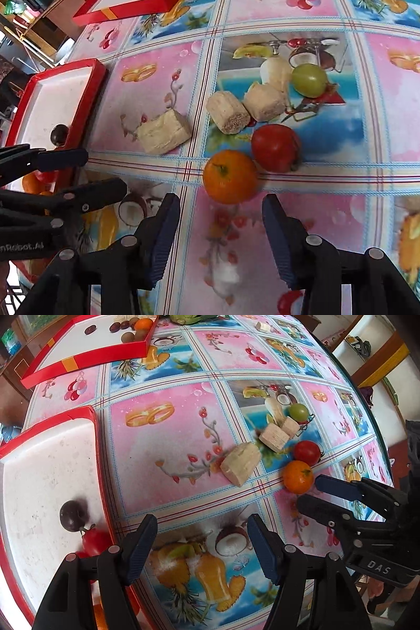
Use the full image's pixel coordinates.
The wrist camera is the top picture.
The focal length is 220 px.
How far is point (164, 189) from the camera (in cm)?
17.1
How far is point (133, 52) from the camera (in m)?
0.254
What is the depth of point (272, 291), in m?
0.119
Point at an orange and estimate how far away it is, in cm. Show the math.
Position in the image: (230, 177)
Opposite edges: (224, 150), (237, 205)
Size in the image = √((237 - 224)² + (205 - 150)²) = 57 px
True size ≈ 3.5 cm
Depth = focal length · true size / size in the image = 220 · 3.5 / 57 = 13.5 cm
